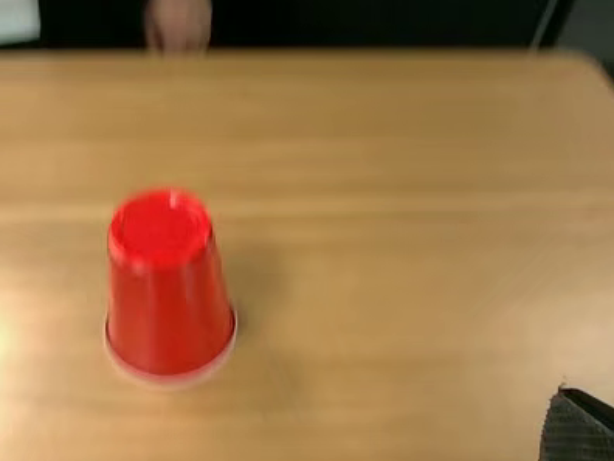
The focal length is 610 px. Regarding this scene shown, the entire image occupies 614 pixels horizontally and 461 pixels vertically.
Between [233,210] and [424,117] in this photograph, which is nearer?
[233,210]

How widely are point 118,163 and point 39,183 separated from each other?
0.072 m

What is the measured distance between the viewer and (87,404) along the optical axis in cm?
39.9

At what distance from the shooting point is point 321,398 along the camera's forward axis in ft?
1.388

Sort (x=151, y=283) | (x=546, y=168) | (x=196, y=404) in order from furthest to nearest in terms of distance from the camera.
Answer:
(x=546, y=168) > (x=196, y=404) > (x=151, y=283)

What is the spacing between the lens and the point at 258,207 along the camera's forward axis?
0.527 metres

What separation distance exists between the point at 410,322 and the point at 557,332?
11.3 cm

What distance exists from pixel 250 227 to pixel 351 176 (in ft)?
0.371

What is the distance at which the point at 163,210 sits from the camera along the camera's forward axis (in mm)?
367

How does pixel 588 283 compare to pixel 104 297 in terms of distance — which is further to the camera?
pixel 588 283

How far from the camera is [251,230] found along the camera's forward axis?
0.510m

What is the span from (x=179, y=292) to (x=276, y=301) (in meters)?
0.123

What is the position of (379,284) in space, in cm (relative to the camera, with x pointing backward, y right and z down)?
(-48.9, 5.6, 4.3)

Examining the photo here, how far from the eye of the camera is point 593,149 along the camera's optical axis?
2.041 feet

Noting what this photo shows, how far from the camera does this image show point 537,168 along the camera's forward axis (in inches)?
23.49

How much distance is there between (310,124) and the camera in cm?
60.3

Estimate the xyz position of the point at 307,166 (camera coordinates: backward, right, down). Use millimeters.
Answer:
(-565, 0, -60)

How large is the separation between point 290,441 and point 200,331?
93 millimetres

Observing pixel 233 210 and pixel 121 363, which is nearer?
pixel 121 363

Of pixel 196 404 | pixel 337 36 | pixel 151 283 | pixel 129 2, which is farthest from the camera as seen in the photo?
pixel 337 36

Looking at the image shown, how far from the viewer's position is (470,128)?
2.052 ft

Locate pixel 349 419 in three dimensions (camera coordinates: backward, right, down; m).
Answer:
(-0.416, 0.028, 0.127)

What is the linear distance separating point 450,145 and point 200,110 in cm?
25.1
